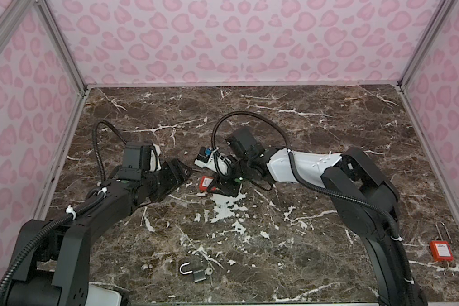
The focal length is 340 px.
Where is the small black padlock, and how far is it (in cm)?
(199, 275), 81.1 cm
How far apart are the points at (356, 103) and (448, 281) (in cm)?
57.6
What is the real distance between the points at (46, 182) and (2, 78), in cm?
34.6
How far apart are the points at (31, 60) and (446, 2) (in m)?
1.221
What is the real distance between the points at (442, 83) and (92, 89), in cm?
118.7
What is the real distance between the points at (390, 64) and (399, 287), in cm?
81.8
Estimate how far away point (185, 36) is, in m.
1.112
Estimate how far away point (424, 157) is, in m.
1.034
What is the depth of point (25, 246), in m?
0.453
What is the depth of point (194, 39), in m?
1.119
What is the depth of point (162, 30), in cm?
109.3
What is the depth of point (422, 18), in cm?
106.5
